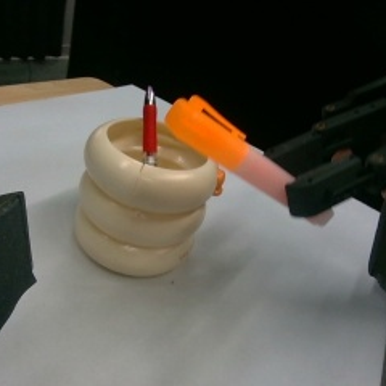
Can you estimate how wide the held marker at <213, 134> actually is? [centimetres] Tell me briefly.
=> Close to 1.9 cm.
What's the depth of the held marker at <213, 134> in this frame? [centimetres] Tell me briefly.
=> Estimated at 16.0 cm.
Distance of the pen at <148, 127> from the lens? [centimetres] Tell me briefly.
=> Looks like 28.2 cm.
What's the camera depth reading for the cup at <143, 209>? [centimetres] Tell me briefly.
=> Its depth is about 23.8 cm.
